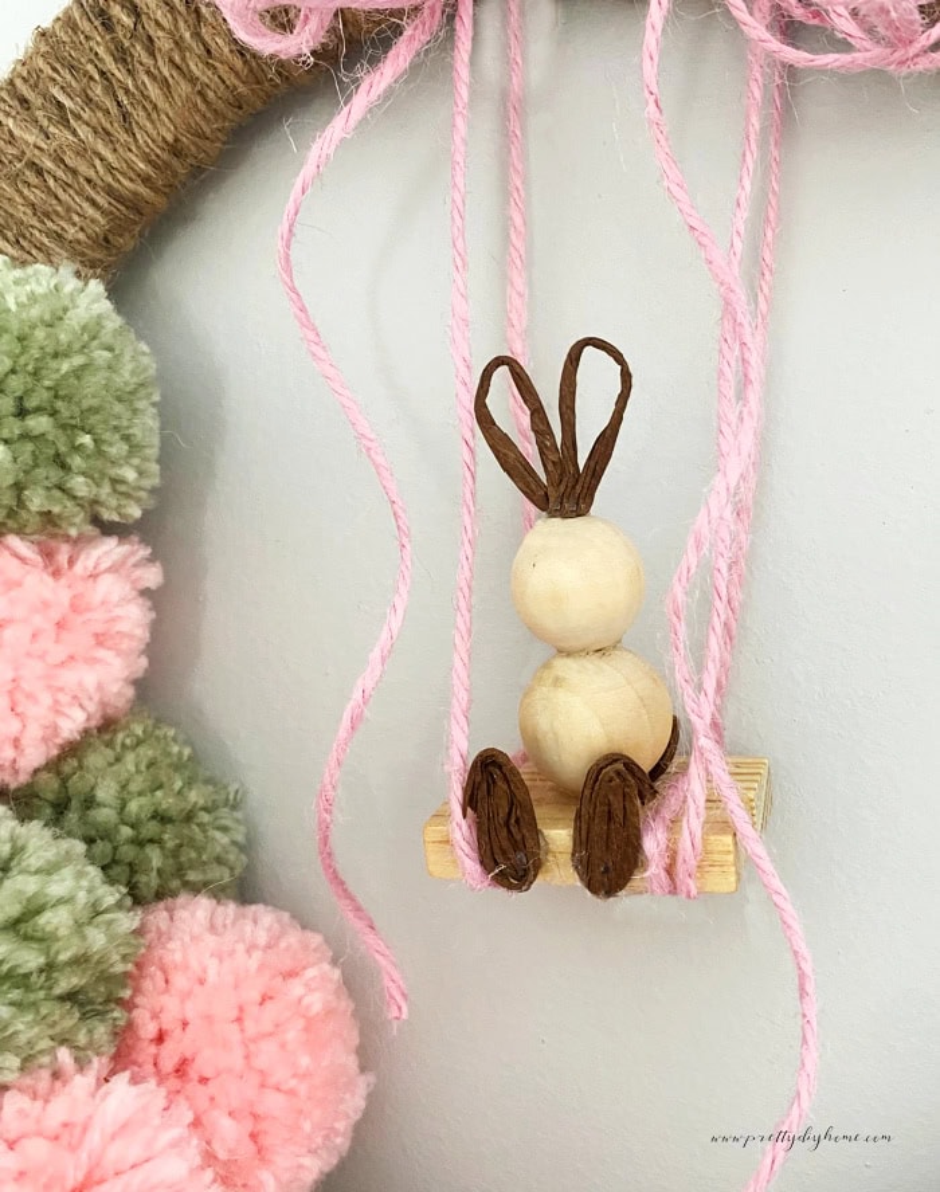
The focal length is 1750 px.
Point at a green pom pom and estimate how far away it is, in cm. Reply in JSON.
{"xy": [143, 810], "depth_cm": 33.5}
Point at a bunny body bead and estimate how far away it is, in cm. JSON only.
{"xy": [594, 713], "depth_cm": 29.2}
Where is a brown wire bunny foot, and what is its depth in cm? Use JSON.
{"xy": [502, 820], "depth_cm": 29.3}
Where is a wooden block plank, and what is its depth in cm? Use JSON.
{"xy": [564, 816], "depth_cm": 30.1}
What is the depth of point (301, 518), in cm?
35.2
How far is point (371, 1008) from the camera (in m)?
0.360
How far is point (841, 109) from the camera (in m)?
0.314
